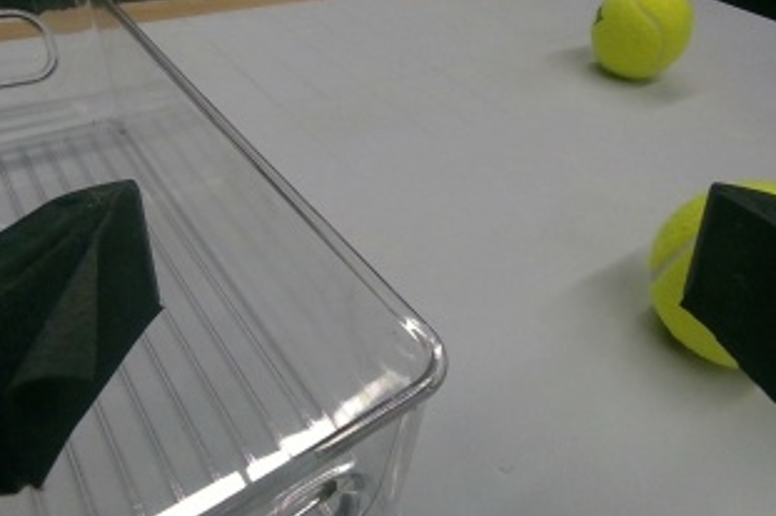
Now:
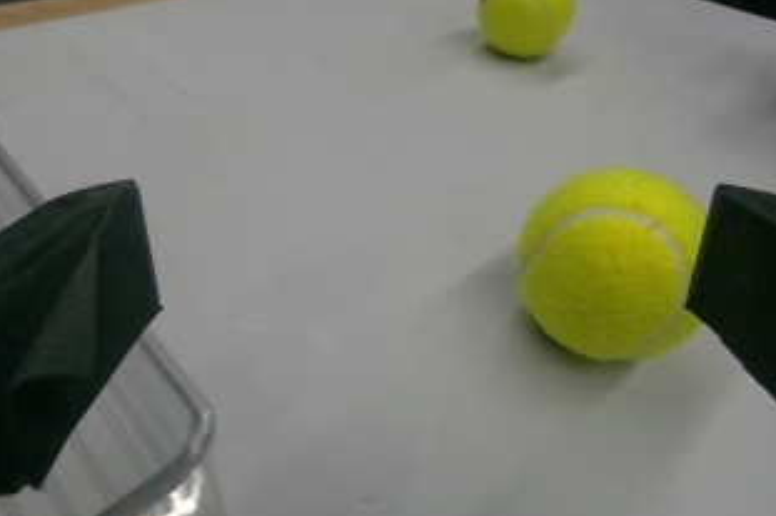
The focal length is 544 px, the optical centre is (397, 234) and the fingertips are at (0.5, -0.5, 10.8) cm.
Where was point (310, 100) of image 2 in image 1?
[430, 104]
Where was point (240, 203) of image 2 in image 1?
[373, 190]
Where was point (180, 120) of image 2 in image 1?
[314, 112]
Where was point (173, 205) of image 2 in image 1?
[314, 187]
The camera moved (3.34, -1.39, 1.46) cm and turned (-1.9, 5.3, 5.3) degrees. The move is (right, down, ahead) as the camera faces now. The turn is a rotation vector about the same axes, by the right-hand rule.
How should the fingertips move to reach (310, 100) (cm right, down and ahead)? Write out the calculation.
Same point in image 1: (430, 104)
Lens distortion: small
Without the rotation = (430, 104) rotated by (1.9, -5.3, -5.3) degrees = (367, 85)
Shift in x = 367 - 310 = 57 px
Pixels from centre = 367 - 397 = -30 px
Depth = (focal length × move right - pixels from centre × move ahead) / shift = (544 × 3.34 - (-30) × 1.46) / 57 = (1816.96 - (-43.8)) / 57 = 1860.76 / 57 = 32.6 cm
Right of the camera = (x - centre x) × depth / focal length = (310 - 397) × 32.6 / 544 = -5.2 cm
Down from the camera = (y - centre y) × depth / focal length = (100 - 234) × 32.6 / 544 = -8.0 cm
Offset = (right, down, depth) - fingertips = (-5.2, -8.0, 32.6) - (0.5, -0.5, 10.8) = (-5.7, -7.5, 21.8) cm
Would the fingertips close on that exact spot? no
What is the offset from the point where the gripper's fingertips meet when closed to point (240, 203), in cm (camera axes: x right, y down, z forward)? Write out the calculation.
Same point in image 1: (373, 190)
Lens distortion: small
Without the rotation = (373, 190) rotated by (1.9, -5.3, -5.3) degrees = (317, 176)
Shift in x = 317 - 240 = 77 px
Pixels from centre = 317 - 397 = -80 px
Depth = (focal length × move right - pixels from centre × move ahead) / shift = (544 × 3.34 - (-80) × 1.46) / 77 = (1816.96 - (-116.8)) / 77 = 1933.76 / 77 = 25.1 cm
Right of the camera = (x - centre x) × depth / focal length = (240 - 397) × 25.1 / 544 = -7.2 cm
Down from the camera = (y - centre y) × depth / focal length = (203 - 234) × 25.1 / 544 = -1.4 cm
Offset = (right, down, depth) - fingertips = (-7.2, -1.4, 25.1) - (0.5, -0.5, 10.8) = (-7.7, -0.9, 14.3) cm
Would the fingertips close on that exact spot? no
